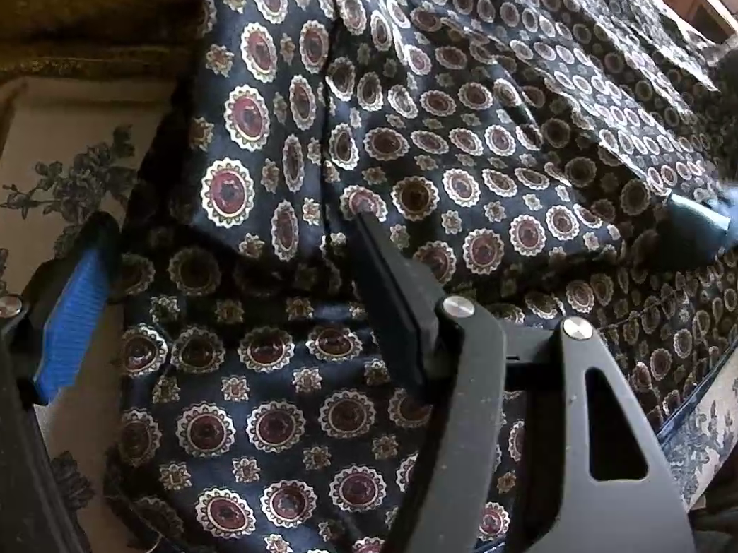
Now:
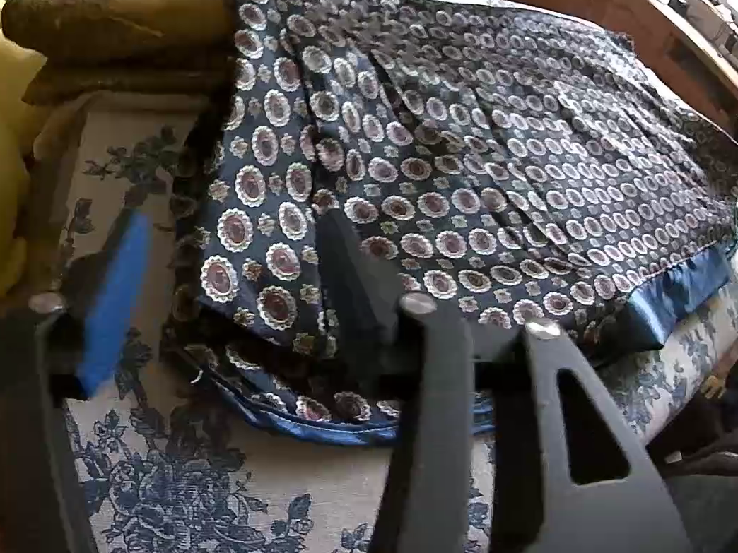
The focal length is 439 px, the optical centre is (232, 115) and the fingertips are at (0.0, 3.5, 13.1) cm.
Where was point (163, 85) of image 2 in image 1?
[110, 65]
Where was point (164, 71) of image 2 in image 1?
[111, 46]
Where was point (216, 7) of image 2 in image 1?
out of view
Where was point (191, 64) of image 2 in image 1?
[148, 35]
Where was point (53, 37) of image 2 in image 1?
out of view
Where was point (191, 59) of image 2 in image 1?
[148, 28]
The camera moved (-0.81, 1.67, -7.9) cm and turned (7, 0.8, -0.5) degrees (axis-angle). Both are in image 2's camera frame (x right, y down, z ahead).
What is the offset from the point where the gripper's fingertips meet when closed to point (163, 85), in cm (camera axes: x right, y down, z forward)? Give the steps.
Same point in image 1: (110, 65)
Lens distortion: small
Without the rotation = (110, 65) rotated by (-7, -0.8, 0.5) degrees = (104, 118)
Shift in x = 104 − 163 = -59 px
Pixels from centre = 104 − 232 = -128 px
Depth = (focal length × move right − pixels from centre × move ahead) / shift = (439 × (-0.81) − (-128) × (-7.9)) / (-59) = (-355.59 − 1011.2) / (-59) = -1366.79 / (-59) = 23.2 cm
Right of the camera = (x − centre x) × depth / focal length = (163 − 232) × 23.2 / 439 = -3.6 cm
Down from the camera = (y − centre y) × depth / focal length = (85 − 115) × 23.2 / 439 = -1.6 cm
From the fingertips = (right, down, depth) − fingertips = (-3.6, -1.6, 23.2) − (0.0, 3.5, 13.1) = (-3.6, -5.1, 10.1) cm
Between the fingers? no
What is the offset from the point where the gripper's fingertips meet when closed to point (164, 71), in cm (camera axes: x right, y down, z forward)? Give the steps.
Same point in image 1: (111, 46)
Lens distortion: small
Without the rotation = (111, 46) rotated by (-7, -0.8, 0.5) degrees = (106, 99)
Shift in x = 106 − 164 = -58 px
Pixels from centre = 106 − 232 = -126 px
Depth = (focal length × move right − pixels from centre × move ahead) / shift = (439 × (-0.81) − (-126) × (-7.9)) / (-58) = (-355.59 − 995.4) / (-58) = -1350.99 / (-58) = 23.3 cm
Right of the camera = (x − centre x) × depth / focal length = (164 − 232) × 23.3 / 439 = -3.6 cm
Down from the camera = (y − centre y) × depth / focal length = (71 − 115) × 23.3 / 439 = -2.3 cm
From the fingertips = (right, down, depth) − fingertips = (-3.6, -2.3, 23.3) − (0.0, 3.5, 13.1) = (-3.6, -5.8, 10.2) cm
Between the fingers? no
